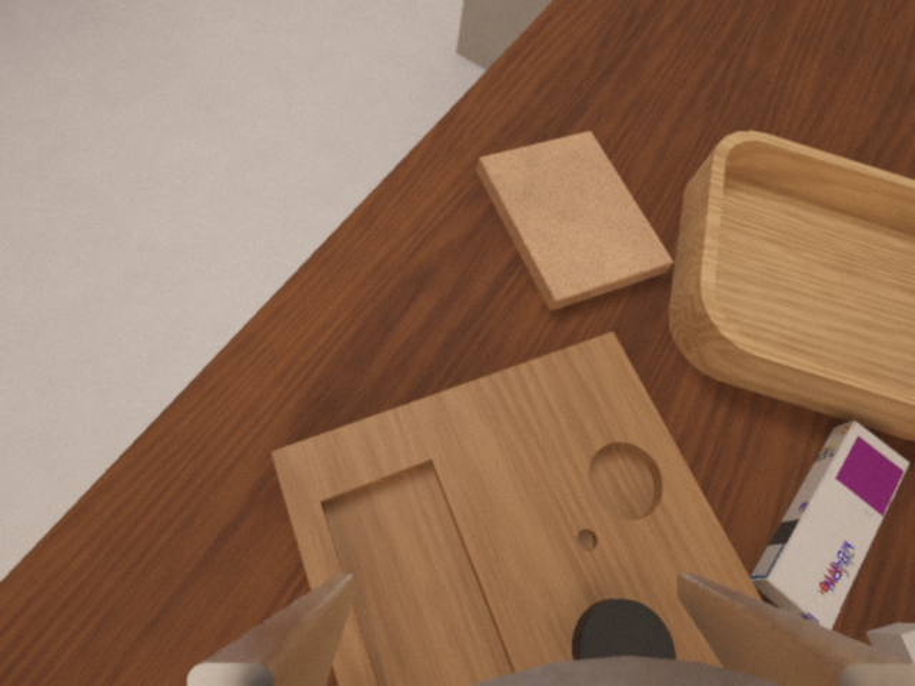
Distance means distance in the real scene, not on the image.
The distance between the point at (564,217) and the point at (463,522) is 16.0 cm.
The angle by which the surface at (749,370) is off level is 90°.
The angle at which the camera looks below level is 65°.
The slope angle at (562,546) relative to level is 0°.
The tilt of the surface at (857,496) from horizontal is 0°.
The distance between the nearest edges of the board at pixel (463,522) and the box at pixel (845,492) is 0.9 cm.
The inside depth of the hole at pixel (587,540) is 0.4 cm.
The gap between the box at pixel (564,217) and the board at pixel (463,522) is 2.5 cm.
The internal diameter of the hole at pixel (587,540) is 0.8 cm.
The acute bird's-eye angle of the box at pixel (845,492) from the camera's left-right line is 48°.
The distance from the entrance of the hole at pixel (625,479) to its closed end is 0.8 cm.
